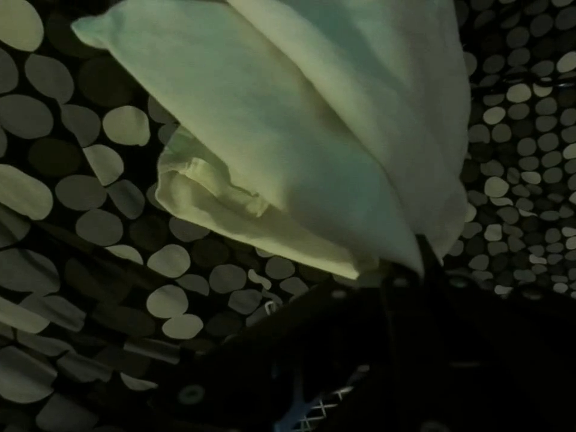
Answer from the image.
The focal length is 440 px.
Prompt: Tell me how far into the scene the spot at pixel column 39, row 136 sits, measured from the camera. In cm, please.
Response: Roughly 51.4 centimeters.

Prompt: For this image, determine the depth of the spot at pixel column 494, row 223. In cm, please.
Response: Roughly 58.9 centimeters.

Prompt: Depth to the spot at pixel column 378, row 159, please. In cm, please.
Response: Roughly 15.7 centimeters.

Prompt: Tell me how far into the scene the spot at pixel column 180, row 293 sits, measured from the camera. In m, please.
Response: Roughly 0.656 meters.

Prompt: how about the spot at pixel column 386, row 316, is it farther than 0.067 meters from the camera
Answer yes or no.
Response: Yes.

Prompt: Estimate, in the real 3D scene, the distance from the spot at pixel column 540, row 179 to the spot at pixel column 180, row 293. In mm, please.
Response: Roughly 519 millimeters.

